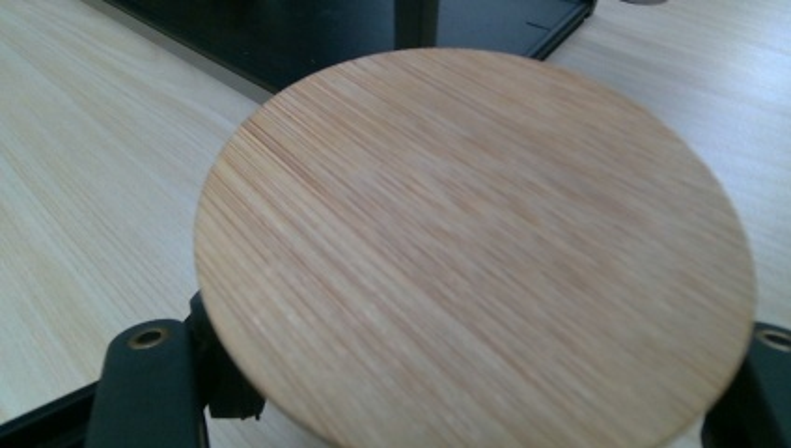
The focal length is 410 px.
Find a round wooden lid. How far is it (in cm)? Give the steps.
Position in the image: (472, 254)
Edges: (196, 250), (745, 246)
Span in the image = √((745 − 196)² + (250 − 246)²) = 549 px
Physical span ≈ 8.9 cm
Distance from the camera = focal length × physical span ÷ span in the image = 410 × 8.9 ÷ 549 = 6.6 cm
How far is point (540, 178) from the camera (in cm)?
7.3
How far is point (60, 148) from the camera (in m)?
0.188
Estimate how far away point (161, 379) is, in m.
0.063
